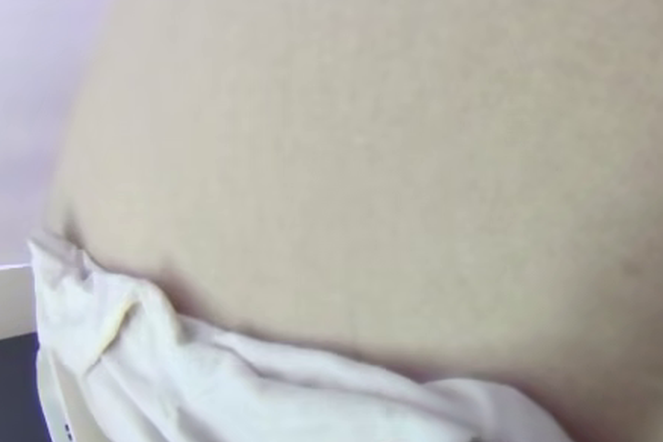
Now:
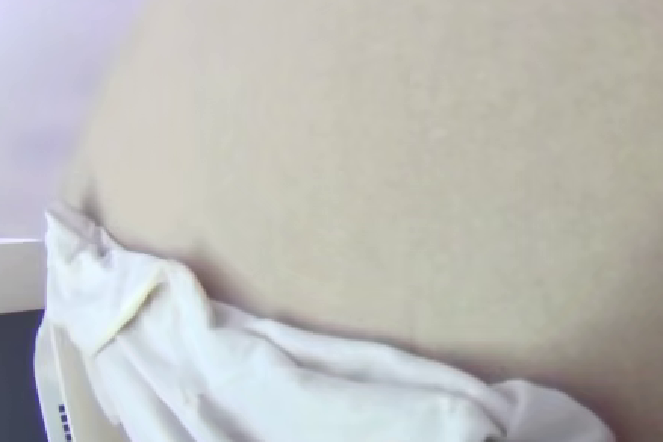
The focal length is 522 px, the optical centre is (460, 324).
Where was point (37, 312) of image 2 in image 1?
[32, 336]
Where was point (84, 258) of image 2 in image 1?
[67, 282]
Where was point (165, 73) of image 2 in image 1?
[124, 96]
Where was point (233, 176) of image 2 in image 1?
[189, 194]
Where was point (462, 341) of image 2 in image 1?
[400, 344]
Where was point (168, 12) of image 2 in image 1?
[122, 36]
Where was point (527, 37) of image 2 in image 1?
[434, 34]
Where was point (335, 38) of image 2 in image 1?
[265, 52]
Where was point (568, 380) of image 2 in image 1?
[499, 377]
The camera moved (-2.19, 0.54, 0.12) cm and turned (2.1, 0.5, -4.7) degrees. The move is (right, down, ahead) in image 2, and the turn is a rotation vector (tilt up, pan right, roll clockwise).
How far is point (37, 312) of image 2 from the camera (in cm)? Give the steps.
Same point in image 1: (32, 336)
Lens distortion: too large to triangulate
Depth ≈ 124.1 cm
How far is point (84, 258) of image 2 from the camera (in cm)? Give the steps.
Same point in image 1: (67, 282)
Lens distortion: too large to triangulate
Depth ≈ 35.3 cm
